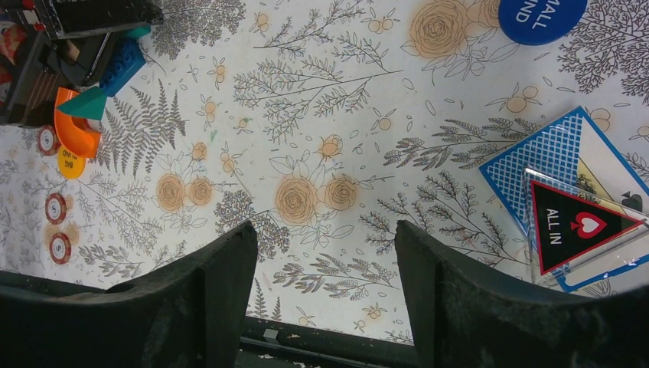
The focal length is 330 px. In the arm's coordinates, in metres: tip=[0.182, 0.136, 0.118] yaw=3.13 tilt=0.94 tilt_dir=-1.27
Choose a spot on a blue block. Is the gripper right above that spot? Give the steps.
Blue block: pixel (122, 65)
Going straight down, the gripper lands at: (387, 210)
Gap right in the image ≈ -0.278 m
Gap up in the image ≈ 0.151 m
Image right, in the arm's axes = (cos(yaw), sin(yaw)) = (cos(3.13), sin(3.13)) = (-1.000, 0.012)
Image up, in the arm's axes = (-sin(yaw), cos(yaw)) = (-0.012, -1.000)
Move = gap right · image right + gap up · image up = -0.278 · (-1.000, 0.012) + 0.151 · (-0.012, -1.000) = (0.276, -0.154) m
Target = tip + move = (0.182, 0.136) + (0.276, -0.154) = (0.458, -0.018) m
Distance to move = √(0.276² + (-0.154)²) = 0.316 m
Lined up (within 0.02 m)? 0.316 ≥ 0.02, so no
